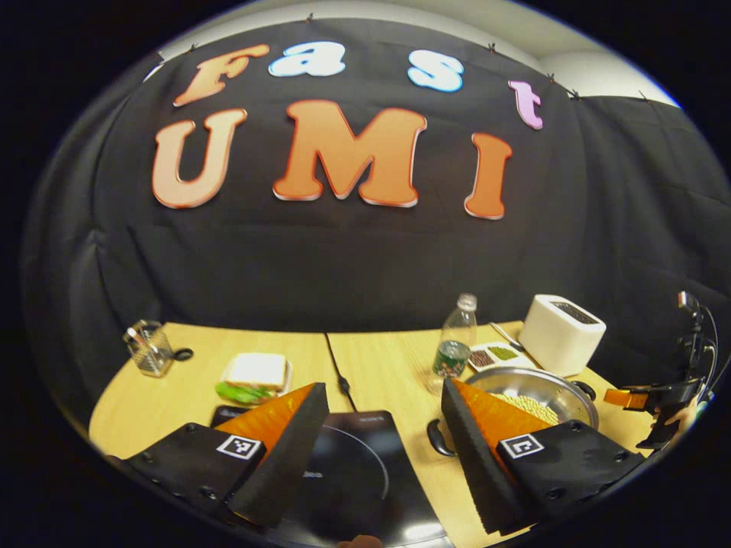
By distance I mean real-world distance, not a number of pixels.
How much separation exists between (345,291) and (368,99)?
58.1cm

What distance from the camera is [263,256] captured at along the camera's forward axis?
1.885 feet

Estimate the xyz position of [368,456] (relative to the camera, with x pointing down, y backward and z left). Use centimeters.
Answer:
(27.5, -23.7, 0.1)

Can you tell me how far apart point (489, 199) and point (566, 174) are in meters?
0.437

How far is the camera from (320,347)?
558 mm

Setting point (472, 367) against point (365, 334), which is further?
point (365, 334)

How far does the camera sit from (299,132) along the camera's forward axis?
46.6 centimetres

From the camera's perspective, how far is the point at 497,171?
57.4 cm

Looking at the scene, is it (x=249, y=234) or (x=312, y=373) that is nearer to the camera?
(x=312, y=373)

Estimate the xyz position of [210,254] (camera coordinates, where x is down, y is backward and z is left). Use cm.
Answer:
(-5.9, -54.6, 40.8)

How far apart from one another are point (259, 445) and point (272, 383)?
1.122 ft

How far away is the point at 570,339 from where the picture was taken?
0.376 metres

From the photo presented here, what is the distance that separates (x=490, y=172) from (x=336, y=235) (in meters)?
0.482

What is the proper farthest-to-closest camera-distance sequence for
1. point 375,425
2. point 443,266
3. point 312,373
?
point 443,266 > point 312,373 > point 375,425

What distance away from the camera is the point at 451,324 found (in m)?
0.388

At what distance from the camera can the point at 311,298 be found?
0.639m

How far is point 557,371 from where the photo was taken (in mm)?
398

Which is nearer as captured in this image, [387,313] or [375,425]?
[375,425]

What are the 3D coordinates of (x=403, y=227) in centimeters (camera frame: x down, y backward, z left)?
(-13.4, -59.7, -9.4)

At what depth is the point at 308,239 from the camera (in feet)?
1.891

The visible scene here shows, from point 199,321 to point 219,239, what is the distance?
1.002ft

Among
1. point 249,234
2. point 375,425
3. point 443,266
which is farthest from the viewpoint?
point 443,266

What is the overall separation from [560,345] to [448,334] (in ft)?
1.023
